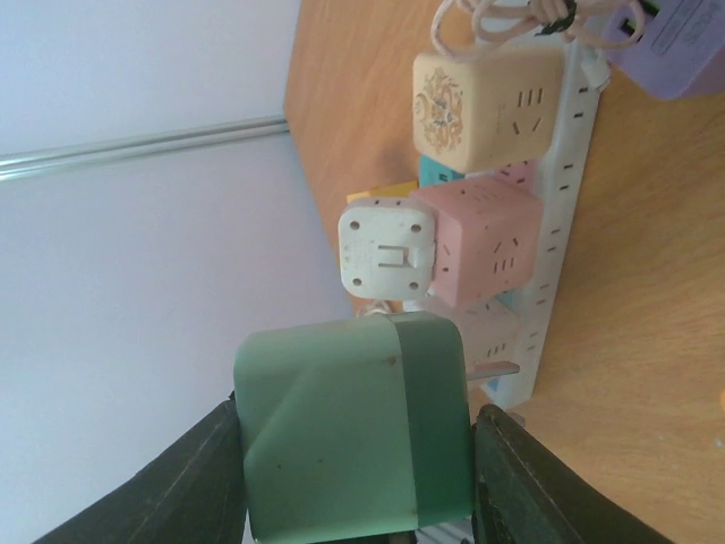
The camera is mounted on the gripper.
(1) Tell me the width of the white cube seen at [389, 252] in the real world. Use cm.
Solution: 5.8 centimeters
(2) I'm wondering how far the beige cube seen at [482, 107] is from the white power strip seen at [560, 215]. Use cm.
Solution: 9.8 centimeters
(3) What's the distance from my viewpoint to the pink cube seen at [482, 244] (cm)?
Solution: 25.2 centimeters
